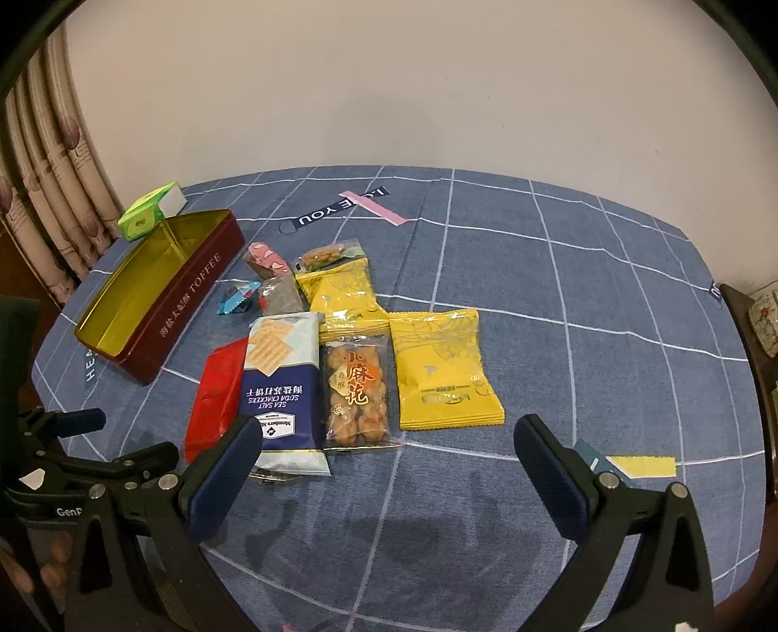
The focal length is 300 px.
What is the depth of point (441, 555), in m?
0.142
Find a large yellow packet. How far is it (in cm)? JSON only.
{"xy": [444, 389], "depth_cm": 19.4}
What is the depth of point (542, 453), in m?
0.078
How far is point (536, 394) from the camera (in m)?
0.202
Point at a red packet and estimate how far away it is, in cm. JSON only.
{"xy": [214, 409], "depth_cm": 19.2}
